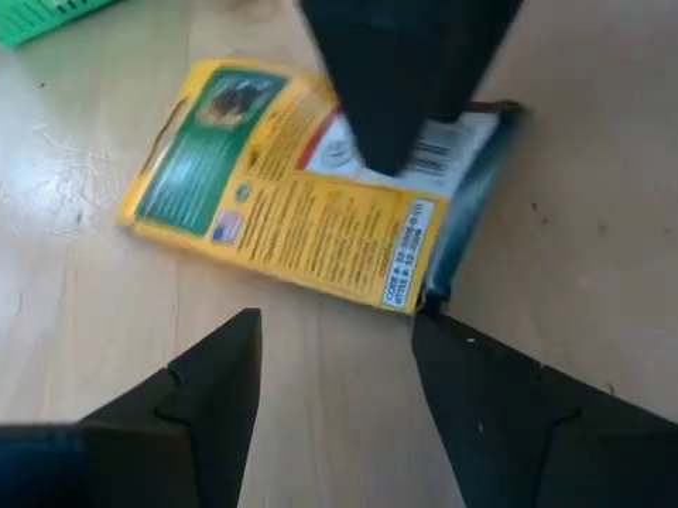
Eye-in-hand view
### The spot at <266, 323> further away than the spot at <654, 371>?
Yes

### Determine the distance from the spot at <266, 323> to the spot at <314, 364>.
0.016 m

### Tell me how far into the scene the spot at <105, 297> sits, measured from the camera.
0.126 m

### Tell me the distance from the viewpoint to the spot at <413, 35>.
0.083 m

